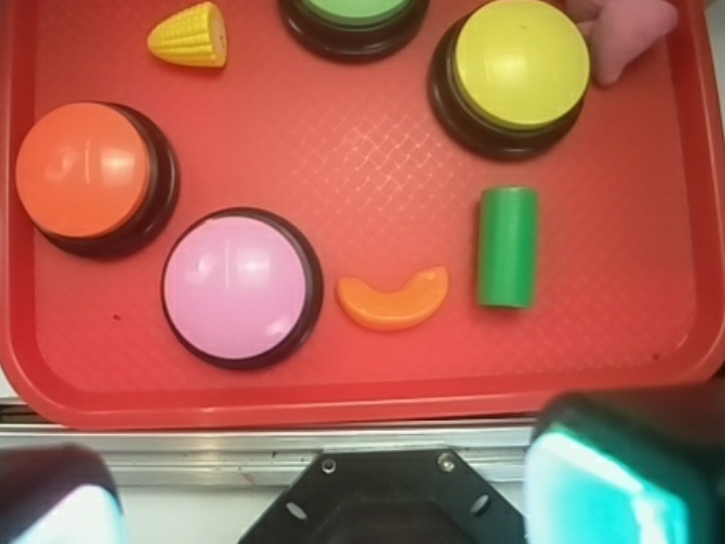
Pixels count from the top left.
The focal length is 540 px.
Query: Give me the depth of the pink soft toy. (in inches) Reply in plain English.
Result: The estimated depth of the pink soft toy from the camera is 11 inches.
Query: From this vantage point, how far off is pixel (518,221)? (in inches) Reply in plain English.
Result: Pixel (518,221) lies at roughly 11 inches from the camera.
Query: how far away is pixel (374,482) from the camera in this shot
(in inches) Reply in plain English.
Result: The z-distance from the camera to pixel (374,482) is 11 inches.
Query: How far away from the viewer does the small yellow corn cob sit? (in inches) Reply in plain English.
Result: The range from the camera to the small yellow corn cob is 11 inches.
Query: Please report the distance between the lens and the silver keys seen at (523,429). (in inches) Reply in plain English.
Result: I can't tell, because I don't see any silver keys.
Query: Find the yellow button and give the pixel.
Result: (518,66)
